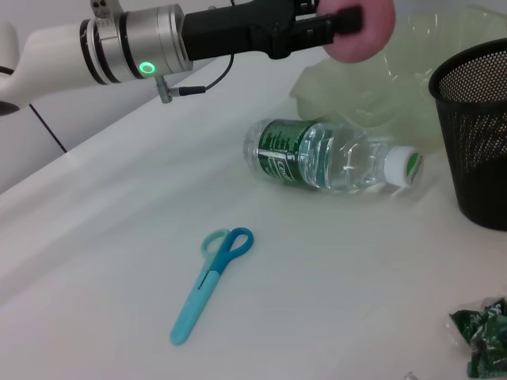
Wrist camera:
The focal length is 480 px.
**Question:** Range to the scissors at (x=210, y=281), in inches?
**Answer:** About 15.8 inches

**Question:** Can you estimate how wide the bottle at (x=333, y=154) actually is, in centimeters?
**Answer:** About 6.1 centimeters

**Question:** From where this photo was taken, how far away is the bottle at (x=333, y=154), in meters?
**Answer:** About 0.406 meters

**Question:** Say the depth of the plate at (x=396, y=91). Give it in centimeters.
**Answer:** About 53.8 centimeters

